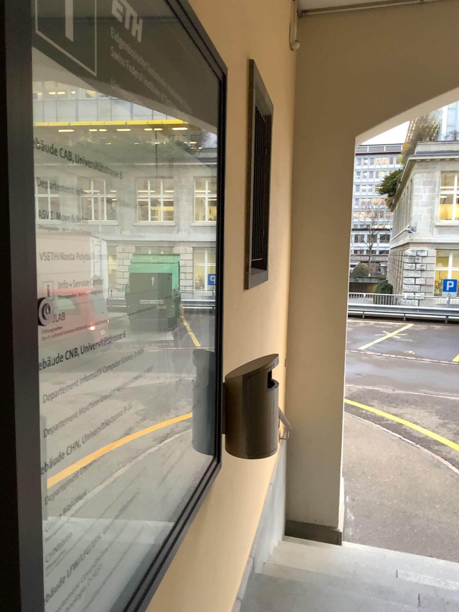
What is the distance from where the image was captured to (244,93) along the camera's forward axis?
187 centimetres

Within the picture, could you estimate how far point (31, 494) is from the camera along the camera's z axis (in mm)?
525

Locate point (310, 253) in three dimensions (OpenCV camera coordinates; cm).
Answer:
(65, -36, 402)

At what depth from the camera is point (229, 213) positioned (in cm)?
180

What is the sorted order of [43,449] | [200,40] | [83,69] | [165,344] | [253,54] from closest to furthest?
[43,449]
[83,69]
[165,344]
[200,40]
[253,54]

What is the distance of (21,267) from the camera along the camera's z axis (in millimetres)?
513

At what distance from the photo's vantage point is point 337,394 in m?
4.09

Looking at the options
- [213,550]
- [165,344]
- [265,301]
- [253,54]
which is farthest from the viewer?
[265,301]

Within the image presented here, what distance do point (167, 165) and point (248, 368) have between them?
849mm

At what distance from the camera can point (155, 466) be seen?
1.00m

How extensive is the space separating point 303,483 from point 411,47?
3446 millimetres

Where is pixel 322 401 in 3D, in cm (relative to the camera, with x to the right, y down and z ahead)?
(76, 83, 408)

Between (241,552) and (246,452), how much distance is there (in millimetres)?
731

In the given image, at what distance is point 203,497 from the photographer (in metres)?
1.48

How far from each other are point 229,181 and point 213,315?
1.98 feet

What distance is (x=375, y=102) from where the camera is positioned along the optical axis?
3770 mm

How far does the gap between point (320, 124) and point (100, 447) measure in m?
3.64

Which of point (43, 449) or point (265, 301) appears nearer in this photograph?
point (43, 449)

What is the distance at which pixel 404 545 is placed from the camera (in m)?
4.24

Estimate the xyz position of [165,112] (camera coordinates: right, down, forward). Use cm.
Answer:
(-13, -37, 100)

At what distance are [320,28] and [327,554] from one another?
3756mm

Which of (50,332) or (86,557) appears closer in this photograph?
(50,332)

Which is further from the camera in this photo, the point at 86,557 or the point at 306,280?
the point at 306,280
